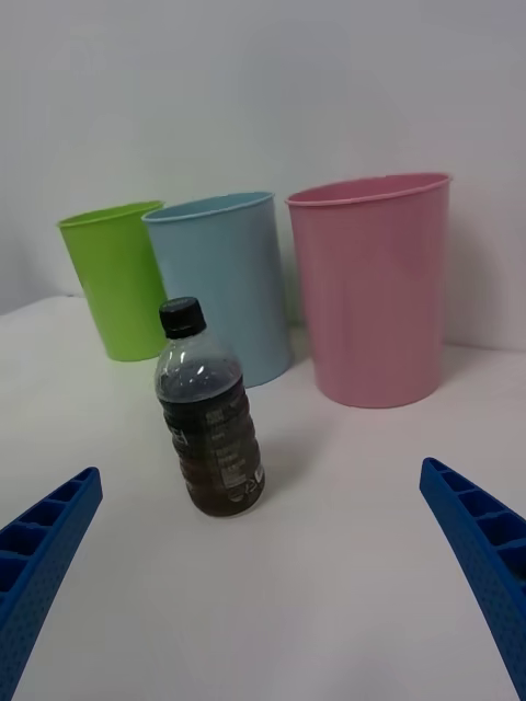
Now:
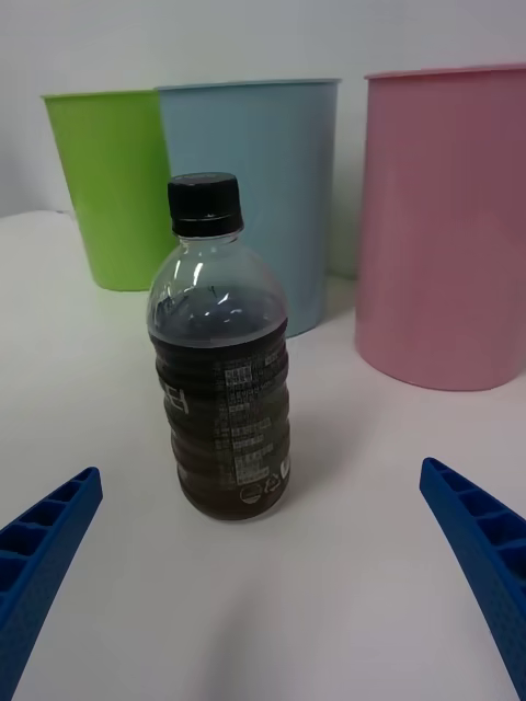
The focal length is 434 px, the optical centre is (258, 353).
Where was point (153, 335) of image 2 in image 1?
[160, 398]
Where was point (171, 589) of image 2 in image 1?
[189, 562]
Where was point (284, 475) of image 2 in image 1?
[259, 480]
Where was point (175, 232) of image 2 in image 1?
[167, 337]
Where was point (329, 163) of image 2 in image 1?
[275, 252]
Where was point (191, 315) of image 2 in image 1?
[181, 383]
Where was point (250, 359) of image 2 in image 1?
[220, 405]
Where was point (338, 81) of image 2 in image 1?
[273, 196]
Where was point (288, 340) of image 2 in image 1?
[262, 385]
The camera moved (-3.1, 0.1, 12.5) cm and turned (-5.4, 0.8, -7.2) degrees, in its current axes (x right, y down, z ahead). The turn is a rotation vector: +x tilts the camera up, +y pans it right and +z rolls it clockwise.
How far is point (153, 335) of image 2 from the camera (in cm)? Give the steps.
In image 1: (160, 398)
Lens distortion: small
Corrected for the turn = (160, 398) rotated by (5.4, -0.8, 7.2) degrees = (152, 344)
Shift in y = 344 - 335 = 9 px, too small to triangulate
Depth ≈ 19.7 cm
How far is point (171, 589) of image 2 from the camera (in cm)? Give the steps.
In image 1: (189, 562)
Lens distortion: small
Corrected for the turn = (189, 562) rotated by (5.4, -0.8, 7.2) degrees = (163, 504)
Shift in y = 504 - 589 = -85 px
Pixels from centre = 504 - 353 = 151 px
Depth = (focal length × move down - pixels from centre × move ahead) / shift = (434 × 0.1 - 151 × 12.5) / (-85) = (43.4 - 1887.5) / (-85) = -1844.1 / (-85) = 21.7 cm
